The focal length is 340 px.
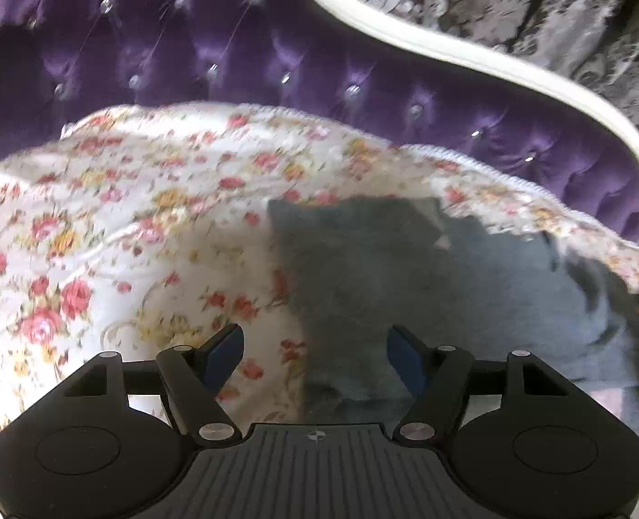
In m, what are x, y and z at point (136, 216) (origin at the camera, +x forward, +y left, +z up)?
(0.223, 0.134, 0.031)

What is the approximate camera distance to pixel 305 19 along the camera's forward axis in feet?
1.183

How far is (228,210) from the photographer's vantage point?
0.805 ft

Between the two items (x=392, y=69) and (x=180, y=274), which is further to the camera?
(x=392, y=69)

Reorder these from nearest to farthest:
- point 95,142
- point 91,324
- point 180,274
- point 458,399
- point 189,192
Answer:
point 458,399
point 91,324
point 180,274
point 189,192
point 95,142

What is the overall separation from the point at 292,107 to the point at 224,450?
43.8 cm

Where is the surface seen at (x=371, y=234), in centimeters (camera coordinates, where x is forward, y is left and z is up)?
(25.6, -3.9, 1.9)

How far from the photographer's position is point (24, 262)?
0.165 metres

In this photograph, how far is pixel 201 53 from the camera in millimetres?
359

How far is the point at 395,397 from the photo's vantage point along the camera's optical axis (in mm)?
165

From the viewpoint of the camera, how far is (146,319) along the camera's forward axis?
0.549ft

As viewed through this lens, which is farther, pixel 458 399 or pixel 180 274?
pixel 180 274

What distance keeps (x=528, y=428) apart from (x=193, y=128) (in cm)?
36.8

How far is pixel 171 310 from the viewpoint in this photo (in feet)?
0.576

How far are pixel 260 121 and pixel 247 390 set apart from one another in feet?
0.910

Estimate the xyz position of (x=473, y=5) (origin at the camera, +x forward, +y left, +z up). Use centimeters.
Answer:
(35.0, -22.2, 36.3)

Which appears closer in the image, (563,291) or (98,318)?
(98,318)

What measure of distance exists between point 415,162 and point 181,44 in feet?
1.084

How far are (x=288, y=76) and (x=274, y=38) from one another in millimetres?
57

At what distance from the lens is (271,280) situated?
0.212m

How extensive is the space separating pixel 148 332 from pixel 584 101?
0.618 m

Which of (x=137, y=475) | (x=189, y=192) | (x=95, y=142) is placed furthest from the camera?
(x=95, y=142)

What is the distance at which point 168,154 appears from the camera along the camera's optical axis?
0.297 metres
